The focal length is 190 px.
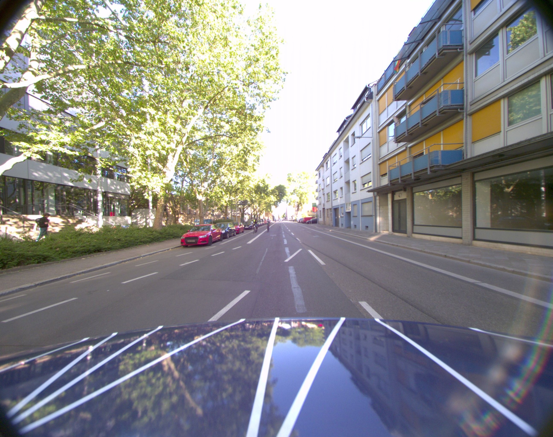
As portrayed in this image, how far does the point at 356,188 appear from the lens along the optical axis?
77.1 feet

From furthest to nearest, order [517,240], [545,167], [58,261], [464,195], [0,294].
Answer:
[464,195] > [58,261] > [517,240] > [545,167] > [0,294]

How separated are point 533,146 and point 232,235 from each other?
18.0m

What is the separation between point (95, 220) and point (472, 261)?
3210 cm

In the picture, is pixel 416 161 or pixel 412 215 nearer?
pixel 416 161

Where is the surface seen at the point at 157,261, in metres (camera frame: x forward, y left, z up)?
(8.85, 5.46, -1.84)

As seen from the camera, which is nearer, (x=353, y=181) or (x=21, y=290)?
(x=21, y=290)

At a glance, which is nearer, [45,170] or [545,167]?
[545,167]

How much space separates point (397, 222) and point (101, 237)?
1899 centimetres

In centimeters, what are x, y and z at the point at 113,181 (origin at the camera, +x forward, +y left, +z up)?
(2514, 2122, 511)

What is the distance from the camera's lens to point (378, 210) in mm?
17139

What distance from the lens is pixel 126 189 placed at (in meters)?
27.2

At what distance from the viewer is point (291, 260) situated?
26.0ft

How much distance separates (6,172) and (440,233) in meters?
18.7

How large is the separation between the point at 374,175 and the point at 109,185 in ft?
101

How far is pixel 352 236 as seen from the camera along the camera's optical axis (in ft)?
56.8

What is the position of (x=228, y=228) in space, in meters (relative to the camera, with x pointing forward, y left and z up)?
(17.62, 4.48, -0.74)

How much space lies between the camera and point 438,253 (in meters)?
8.33

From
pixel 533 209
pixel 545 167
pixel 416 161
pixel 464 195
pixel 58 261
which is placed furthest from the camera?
pixel 533 209

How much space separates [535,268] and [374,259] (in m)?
4.17

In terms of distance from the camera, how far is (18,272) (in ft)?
21.0

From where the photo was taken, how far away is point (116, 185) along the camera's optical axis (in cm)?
2551

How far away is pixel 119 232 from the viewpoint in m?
11.8
